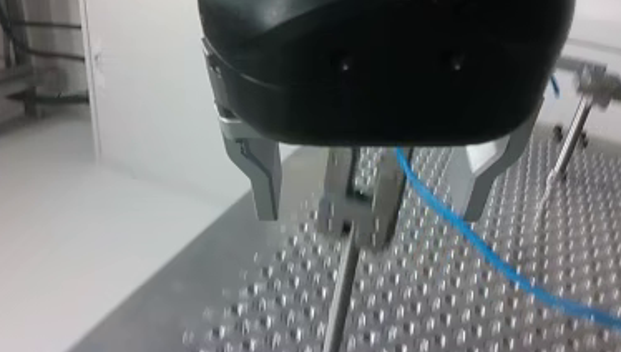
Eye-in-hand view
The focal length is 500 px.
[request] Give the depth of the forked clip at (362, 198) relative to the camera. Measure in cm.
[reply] 20.2 cm, roughly.
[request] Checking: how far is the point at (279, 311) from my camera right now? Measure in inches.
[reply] Depth: 12.5 in.
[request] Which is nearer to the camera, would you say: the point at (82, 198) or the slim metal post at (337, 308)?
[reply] The slim metal post at (337, 308), I think.
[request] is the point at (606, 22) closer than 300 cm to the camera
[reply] yes
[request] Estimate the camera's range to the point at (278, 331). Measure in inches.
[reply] I'd estimate 11.9 in.
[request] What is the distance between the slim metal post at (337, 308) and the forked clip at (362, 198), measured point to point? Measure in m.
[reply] 0.062 m or so.
